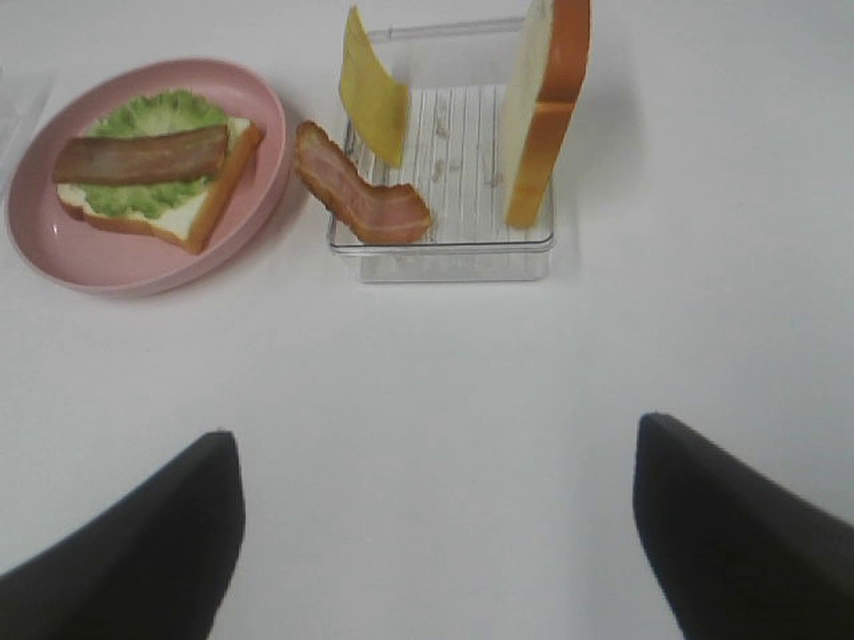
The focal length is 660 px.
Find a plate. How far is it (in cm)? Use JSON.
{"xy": [94, 260], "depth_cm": 46.6}
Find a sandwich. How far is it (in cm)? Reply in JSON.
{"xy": [155, 170], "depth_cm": 46.5}
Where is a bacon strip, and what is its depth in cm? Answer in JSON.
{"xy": [191, 154], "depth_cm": 46.4}
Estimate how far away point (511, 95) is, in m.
0.424
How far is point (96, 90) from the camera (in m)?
0.517
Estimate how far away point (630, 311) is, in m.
0.391
